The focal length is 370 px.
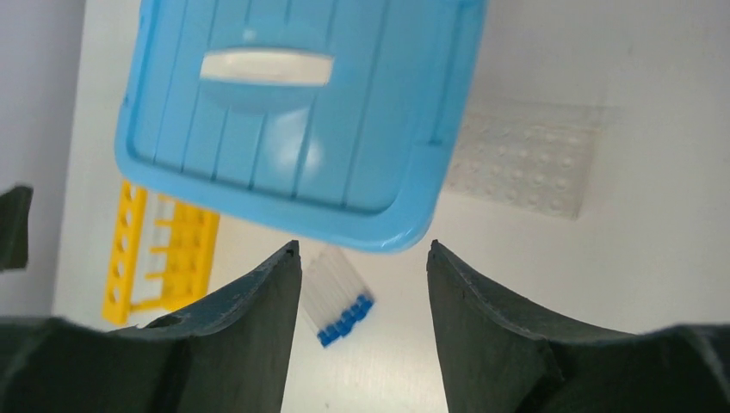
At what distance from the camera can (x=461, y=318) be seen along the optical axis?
0.095 m

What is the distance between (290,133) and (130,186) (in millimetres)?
295

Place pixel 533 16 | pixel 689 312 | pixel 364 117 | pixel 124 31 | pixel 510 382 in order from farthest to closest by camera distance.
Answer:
1. pixel 124 31
2. pixel 533 16
3. pixel 689 312
4. pixel 364 117
5. pixel 510 382

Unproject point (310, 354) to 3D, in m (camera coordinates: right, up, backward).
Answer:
(-0.066, -0.169, -0.422)

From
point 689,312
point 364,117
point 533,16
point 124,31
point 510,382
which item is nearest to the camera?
point 510,382

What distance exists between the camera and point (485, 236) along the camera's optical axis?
349 millimetres

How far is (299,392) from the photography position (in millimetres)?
425

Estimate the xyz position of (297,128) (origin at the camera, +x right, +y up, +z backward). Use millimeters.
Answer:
(-51, 56, -266)

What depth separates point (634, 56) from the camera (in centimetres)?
30.7

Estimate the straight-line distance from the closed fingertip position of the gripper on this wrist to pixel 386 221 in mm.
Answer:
80

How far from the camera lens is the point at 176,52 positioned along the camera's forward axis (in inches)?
12.90

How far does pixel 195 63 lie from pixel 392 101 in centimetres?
19.0

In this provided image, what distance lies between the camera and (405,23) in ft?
0.769

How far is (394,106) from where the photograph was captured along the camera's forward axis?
0.235 metres

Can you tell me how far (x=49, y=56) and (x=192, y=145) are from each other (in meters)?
0.629

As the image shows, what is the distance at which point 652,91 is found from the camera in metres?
0.300

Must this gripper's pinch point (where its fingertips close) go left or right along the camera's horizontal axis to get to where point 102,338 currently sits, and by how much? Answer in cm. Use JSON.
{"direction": "left", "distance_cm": 2.8}

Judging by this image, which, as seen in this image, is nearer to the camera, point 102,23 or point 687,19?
point 687,19

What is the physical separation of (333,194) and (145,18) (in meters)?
0.270

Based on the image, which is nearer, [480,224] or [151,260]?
[480,224]

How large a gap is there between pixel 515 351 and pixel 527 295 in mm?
298

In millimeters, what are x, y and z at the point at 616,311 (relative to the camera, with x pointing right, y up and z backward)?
(204, -86, -301)

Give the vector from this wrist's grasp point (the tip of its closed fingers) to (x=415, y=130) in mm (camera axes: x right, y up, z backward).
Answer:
(30, 63, -77)

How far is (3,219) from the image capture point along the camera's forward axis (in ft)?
1.052

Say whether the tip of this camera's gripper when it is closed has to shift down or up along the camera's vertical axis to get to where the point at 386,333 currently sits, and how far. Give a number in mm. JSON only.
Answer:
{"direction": "down", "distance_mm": 114}

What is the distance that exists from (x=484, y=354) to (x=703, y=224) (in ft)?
1.015

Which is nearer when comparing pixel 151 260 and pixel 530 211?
pixel 530 211
